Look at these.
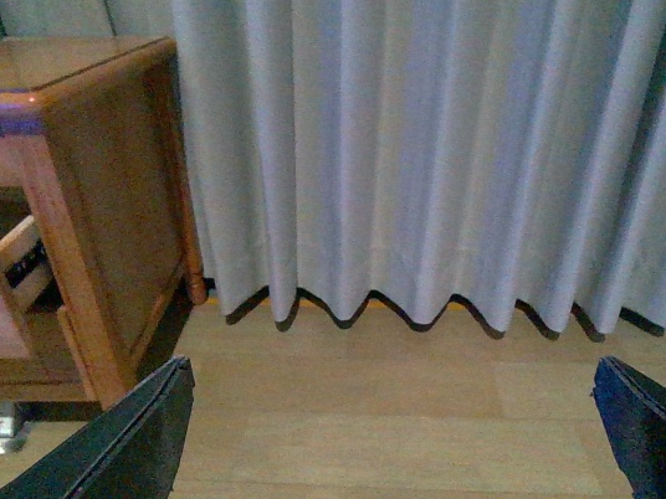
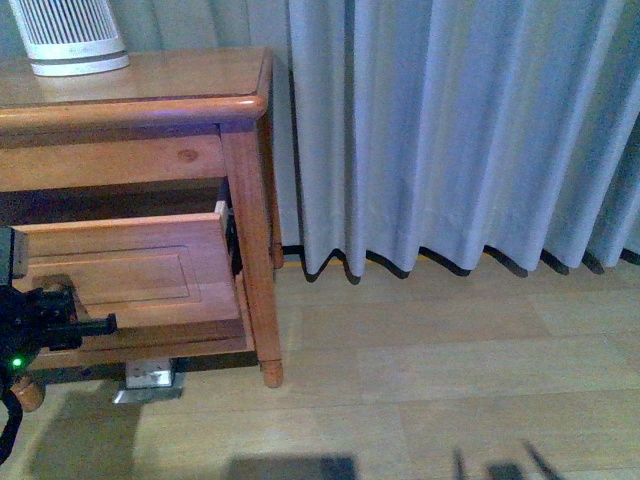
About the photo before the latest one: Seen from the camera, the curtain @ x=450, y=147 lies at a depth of 75.1 cm.
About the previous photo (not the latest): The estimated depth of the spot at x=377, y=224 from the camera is 89.1 cm.
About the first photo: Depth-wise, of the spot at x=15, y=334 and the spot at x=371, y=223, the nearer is the spot at x=15, y=334.
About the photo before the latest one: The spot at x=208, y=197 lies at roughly 82.5 cm from the camera.
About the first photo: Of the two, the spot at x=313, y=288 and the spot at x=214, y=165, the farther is the spot at x=313, y=288.
